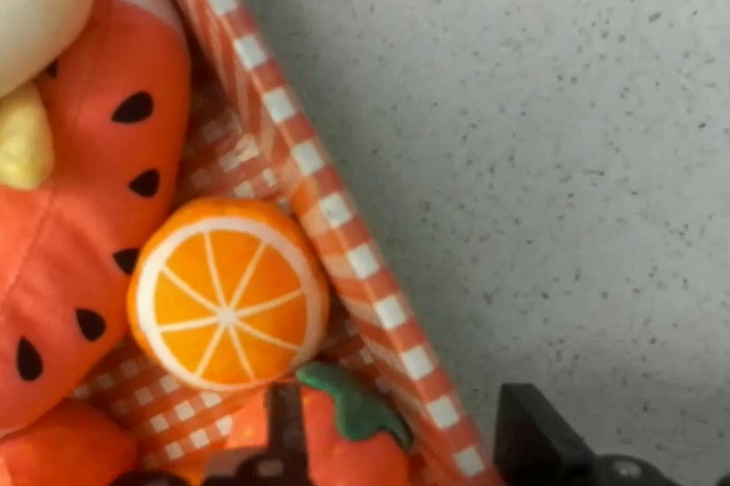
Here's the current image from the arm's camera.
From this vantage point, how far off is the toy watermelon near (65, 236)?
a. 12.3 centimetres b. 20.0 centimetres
b.
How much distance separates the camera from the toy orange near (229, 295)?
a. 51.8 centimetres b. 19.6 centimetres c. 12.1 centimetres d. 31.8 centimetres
b.
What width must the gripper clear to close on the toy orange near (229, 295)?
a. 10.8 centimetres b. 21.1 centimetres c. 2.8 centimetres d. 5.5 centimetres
d.
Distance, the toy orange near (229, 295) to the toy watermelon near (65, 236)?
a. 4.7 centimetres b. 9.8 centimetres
a.
